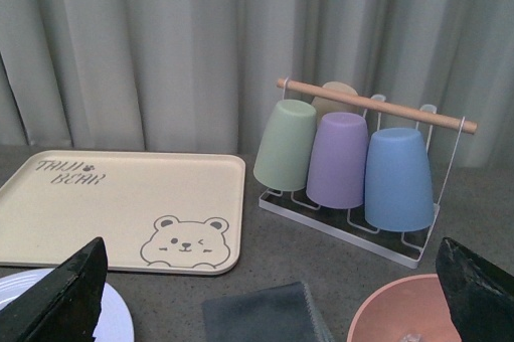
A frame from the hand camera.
Distance the end effector must still advance to draw level with the cup rack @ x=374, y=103?
=> About 39.7 cm
left or right to line up w/ the pink bowl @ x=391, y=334?
=> Right
In the picture from the camera on the wrist, what's the up/down difference between the pink bowl and the gripper's direction line?
=> Down 25.1 cm
For alignment with the cup rack, would you move the gripper left or right?
=> Right
How far forward of the tool tip is the pink bowl, along the tool axis?
=> About 15.8 cm
